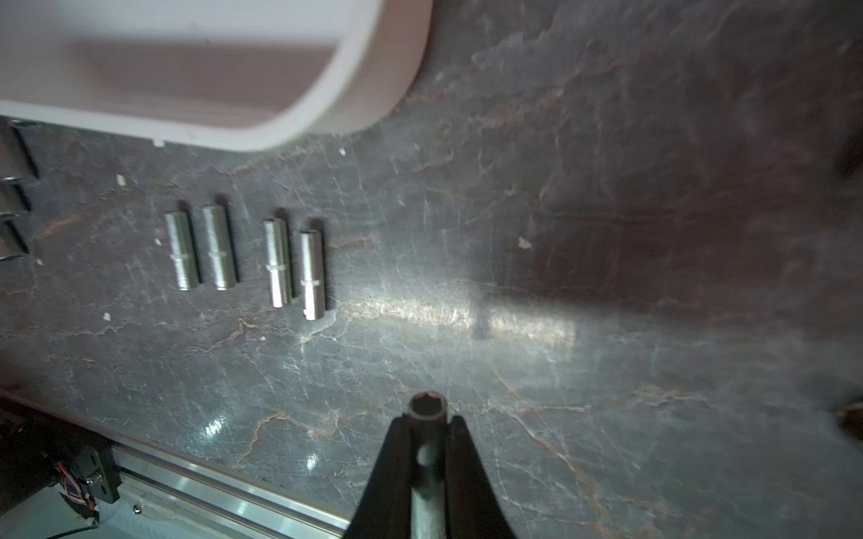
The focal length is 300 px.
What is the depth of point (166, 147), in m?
0.182
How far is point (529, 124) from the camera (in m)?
0.122
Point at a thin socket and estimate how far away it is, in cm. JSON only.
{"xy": [175, 218], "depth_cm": 18.3}
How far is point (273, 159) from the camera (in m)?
0.162
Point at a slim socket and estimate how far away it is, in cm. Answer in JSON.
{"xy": [274, 225], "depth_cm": 16.2}
